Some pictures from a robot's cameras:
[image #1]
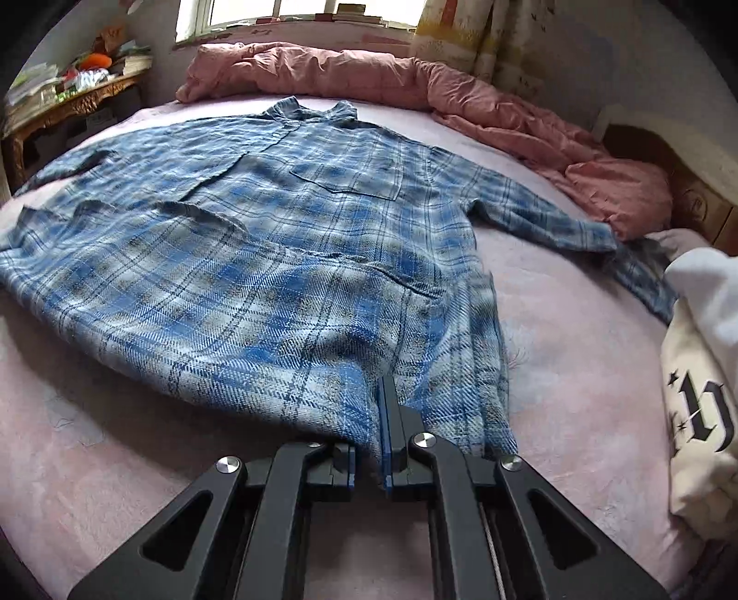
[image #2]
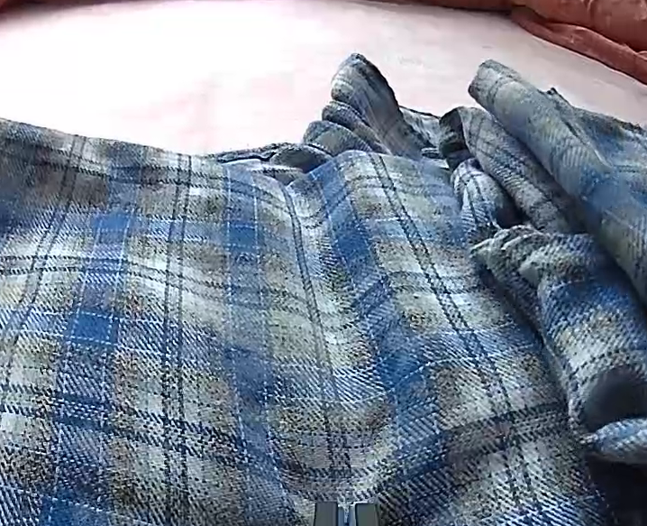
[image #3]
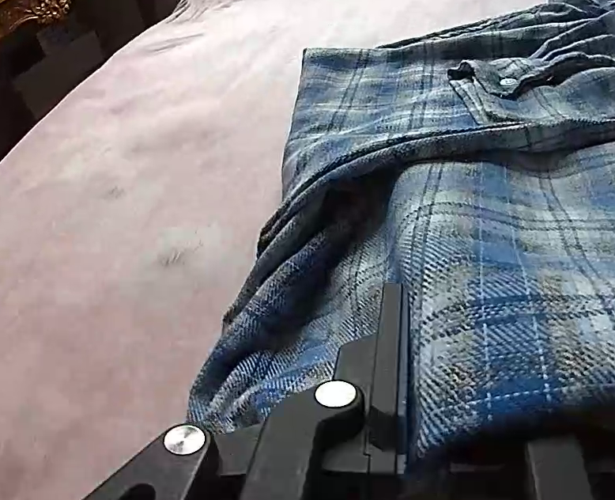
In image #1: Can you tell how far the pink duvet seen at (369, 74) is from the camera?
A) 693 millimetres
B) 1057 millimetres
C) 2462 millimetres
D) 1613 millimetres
A)
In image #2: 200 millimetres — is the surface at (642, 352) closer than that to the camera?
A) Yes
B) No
A)
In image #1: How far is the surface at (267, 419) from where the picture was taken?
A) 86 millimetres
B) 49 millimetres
A)
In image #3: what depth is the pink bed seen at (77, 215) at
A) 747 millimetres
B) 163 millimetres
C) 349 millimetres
C)
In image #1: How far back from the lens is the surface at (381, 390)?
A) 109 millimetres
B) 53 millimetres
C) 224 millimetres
A)
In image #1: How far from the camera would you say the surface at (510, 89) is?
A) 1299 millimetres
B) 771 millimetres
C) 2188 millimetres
B)
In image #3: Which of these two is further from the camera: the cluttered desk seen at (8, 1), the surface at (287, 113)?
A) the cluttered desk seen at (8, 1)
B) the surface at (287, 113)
A)
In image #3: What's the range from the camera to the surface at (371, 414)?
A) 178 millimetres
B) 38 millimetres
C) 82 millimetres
C)
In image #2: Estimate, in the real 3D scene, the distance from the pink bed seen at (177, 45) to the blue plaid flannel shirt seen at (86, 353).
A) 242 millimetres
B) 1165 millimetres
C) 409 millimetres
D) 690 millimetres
C)
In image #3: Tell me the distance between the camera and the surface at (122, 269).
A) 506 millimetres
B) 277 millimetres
B)
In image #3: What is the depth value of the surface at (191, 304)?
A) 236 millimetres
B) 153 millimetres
A)
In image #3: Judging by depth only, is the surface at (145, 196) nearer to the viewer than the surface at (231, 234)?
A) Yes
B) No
B)
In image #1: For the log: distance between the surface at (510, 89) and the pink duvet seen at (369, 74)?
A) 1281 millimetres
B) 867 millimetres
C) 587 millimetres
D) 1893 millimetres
C)
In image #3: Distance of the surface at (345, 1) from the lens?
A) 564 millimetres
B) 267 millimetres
A)
